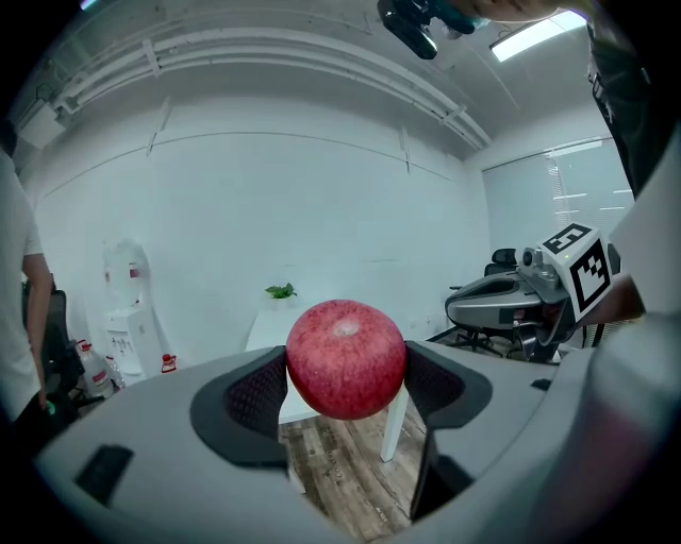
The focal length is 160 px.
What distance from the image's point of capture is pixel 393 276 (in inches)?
58.05

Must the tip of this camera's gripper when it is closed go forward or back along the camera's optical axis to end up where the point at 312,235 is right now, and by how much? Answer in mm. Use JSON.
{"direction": "forward", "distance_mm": 1065}

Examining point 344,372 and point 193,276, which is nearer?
point 344,372

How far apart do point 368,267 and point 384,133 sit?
1.43 m

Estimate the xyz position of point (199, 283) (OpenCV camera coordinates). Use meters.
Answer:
(-0.989, 0.095, 0.894)

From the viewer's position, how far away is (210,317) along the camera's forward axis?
36.60 inches

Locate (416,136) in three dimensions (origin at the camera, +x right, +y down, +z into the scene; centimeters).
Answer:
(90.5, -163.3, 152.8)

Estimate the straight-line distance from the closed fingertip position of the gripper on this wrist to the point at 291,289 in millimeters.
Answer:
1043

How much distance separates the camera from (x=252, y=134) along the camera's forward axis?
0.93m

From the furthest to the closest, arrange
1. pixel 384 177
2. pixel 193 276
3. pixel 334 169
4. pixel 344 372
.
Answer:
pixel 384 177
pixel 334 169
pixel 193 276
pixel 344 372

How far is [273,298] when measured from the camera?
1011 mm

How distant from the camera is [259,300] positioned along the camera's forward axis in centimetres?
106.2

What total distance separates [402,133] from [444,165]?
0.75 m

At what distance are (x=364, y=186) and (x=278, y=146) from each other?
2.571ft

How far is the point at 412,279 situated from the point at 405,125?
183.2 centimetres

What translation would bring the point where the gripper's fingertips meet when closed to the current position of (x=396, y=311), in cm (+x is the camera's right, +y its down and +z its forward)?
(52.6, 36.9, 141.2)

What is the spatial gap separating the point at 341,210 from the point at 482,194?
7.285 ft

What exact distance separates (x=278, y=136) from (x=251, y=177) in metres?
0.42

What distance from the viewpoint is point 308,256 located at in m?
1.17

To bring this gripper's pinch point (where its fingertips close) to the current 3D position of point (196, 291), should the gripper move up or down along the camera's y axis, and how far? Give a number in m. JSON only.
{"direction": "down", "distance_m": 0.102}

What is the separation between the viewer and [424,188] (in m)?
1.58

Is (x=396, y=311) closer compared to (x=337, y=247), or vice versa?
(x=337, y=247)

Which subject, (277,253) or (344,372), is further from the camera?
(277,253)

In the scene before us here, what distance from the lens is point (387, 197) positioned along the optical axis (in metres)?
1.40

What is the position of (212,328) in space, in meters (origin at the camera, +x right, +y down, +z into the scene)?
(-0.942, 0.431, 0.936)

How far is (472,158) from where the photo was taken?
1760 mm

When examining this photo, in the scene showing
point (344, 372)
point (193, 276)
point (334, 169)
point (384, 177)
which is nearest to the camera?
point (344, 372)
